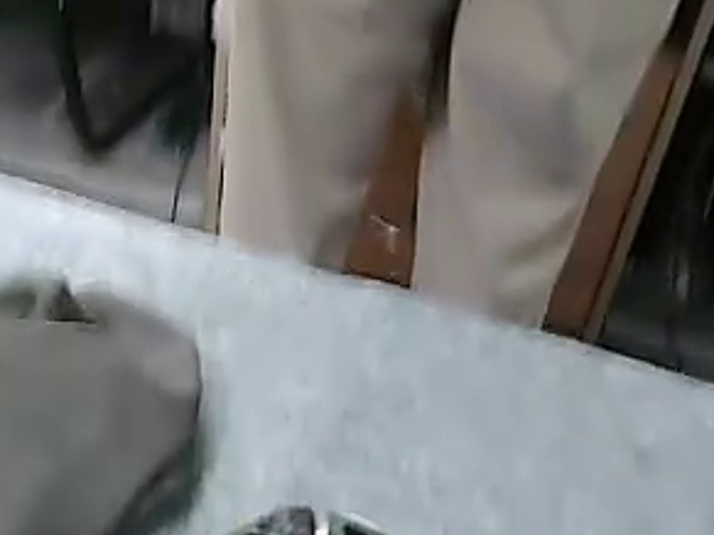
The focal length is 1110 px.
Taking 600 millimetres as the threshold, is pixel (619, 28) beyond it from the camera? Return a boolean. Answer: true
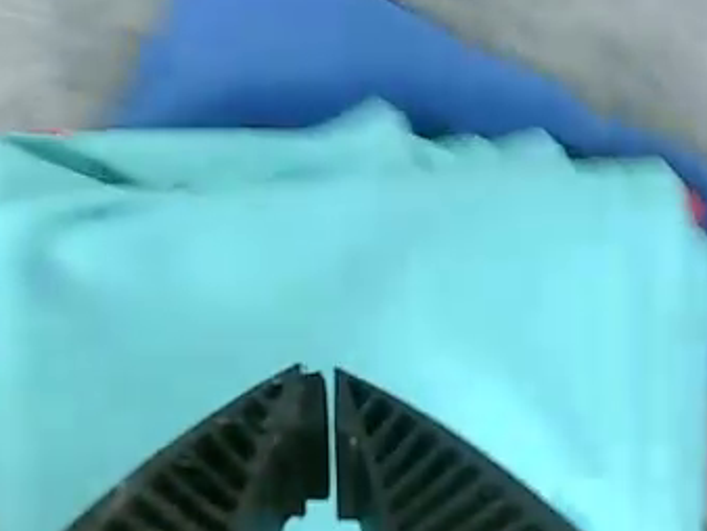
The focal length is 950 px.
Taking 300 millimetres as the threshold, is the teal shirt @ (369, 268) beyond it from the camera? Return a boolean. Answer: false
